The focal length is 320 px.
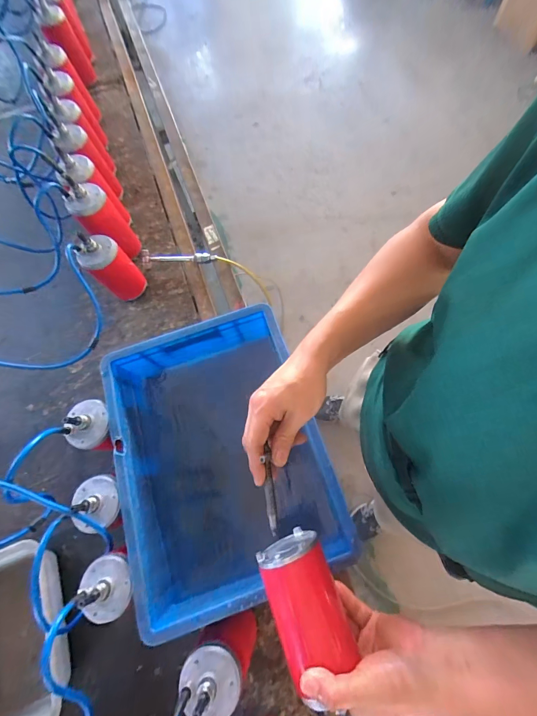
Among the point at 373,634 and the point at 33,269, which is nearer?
the point at 373,634

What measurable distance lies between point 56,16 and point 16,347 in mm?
850

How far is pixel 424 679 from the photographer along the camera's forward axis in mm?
320

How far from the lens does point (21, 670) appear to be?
0.545 m

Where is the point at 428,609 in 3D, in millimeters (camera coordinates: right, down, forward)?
(560, 860, 1134)

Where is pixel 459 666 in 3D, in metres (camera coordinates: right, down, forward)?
(0.183, 0.290, 0.314)

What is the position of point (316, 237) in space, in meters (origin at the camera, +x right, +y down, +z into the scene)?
(0.273, -0.678, 1.697)

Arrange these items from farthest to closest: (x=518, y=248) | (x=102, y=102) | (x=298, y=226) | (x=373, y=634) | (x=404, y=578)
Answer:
(x=298, y=226) → (x=404, y=578) → (x=102, y=102) → (x=373, y=634) → (x=518, y=248)

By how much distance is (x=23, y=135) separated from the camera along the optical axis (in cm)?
64.0

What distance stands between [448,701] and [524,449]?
0.890 feet

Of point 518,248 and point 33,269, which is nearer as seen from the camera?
point 518,248

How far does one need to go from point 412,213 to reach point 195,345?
1.630 meters

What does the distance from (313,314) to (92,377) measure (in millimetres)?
927

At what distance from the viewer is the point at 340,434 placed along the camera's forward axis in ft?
3.806

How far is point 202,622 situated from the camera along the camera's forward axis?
42.1 cm

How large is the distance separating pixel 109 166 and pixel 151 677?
1010 millimetres

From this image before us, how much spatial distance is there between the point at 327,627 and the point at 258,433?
0.226 meters

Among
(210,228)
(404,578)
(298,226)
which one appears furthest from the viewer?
(298,226)

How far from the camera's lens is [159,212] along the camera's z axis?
2.628 feet

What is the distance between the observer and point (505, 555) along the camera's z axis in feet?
0.841

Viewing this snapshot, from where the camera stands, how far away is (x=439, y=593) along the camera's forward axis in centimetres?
114.4

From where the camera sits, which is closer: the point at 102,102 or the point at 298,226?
the point at 102,102

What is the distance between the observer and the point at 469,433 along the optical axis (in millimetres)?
242
